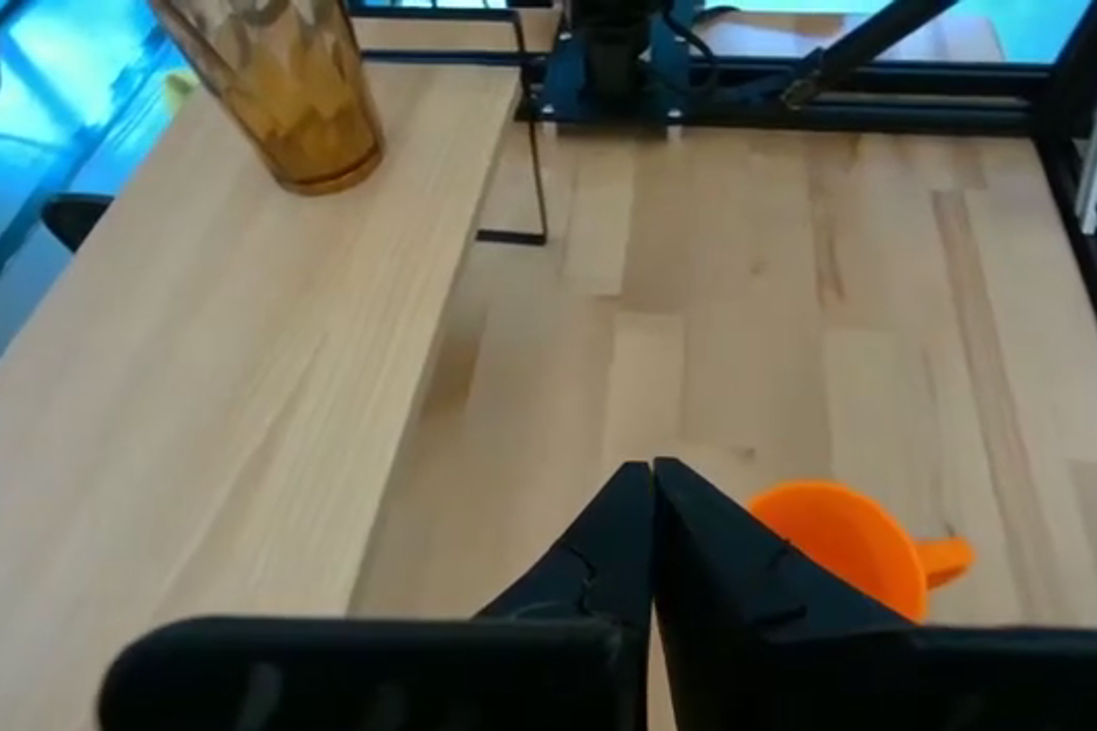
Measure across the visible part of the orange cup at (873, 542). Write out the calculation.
Physical size ≈ 9.1 cm
Edges: (777, 488), (945, 584)
Apparent size = √((945 - 777)² + (584 - 488)²) = 193 px
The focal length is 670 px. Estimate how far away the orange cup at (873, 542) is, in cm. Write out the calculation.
Depth = focal length × physical size / apparent size = 670 × 9.1 / 193 = 31.6 cm
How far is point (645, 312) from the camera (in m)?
0.471
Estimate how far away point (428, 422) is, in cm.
43.2
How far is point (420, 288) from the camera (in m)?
0.305
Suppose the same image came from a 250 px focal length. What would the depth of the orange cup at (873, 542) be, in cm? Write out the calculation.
Depth = focal length × physical size / apparent size = 250 × 9.1 / 193 = 11.8 cm
